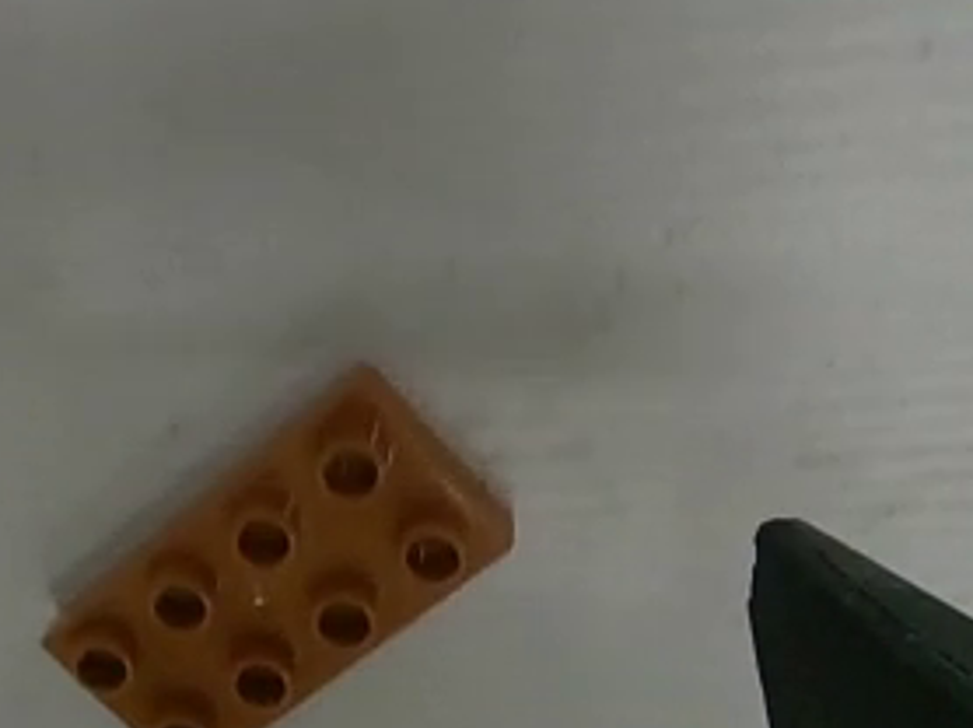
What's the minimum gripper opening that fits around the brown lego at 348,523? 3.2 cm
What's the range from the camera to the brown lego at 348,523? 18.8 cm
